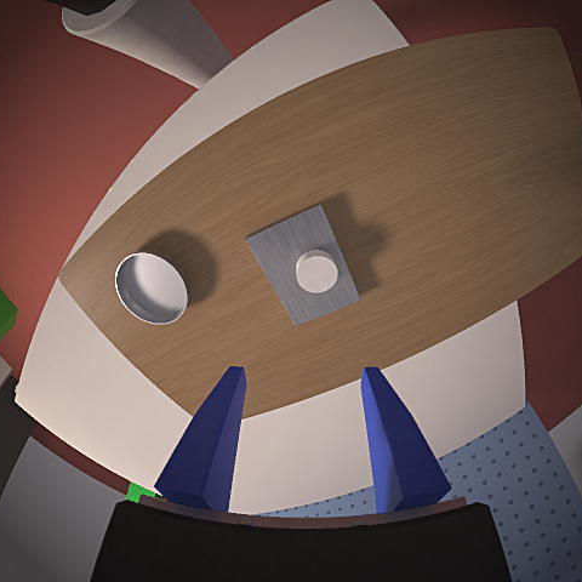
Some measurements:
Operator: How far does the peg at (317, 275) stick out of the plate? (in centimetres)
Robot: 1.2 centimeters
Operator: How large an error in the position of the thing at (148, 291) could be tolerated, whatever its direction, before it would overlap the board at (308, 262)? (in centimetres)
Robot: 6.2 centimeters
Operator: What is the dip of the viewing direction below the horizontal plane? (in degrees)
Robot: 60 degrees
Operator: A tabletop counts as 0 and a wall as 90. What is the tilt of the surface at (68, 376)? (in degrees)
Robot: 0 degrees
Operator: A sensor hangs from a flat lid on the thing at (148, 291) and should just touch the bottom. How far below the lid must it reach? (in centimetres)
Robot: 1.1 centimeters
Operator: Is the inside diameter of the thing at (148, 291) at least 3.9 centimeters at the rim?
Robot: yes
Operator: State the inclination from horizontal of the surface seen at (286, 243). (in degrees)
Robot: 0 degrees
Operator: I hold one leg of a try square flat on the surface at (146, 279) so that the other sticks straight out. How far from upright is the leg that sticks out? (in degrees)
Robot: 0 degrees
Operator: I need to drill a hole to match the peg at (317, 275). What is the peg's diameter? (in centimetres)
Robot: 3.1 centimeters
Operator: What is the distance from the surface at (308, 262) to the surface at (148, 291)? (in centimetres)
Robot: 15.0 centimeters
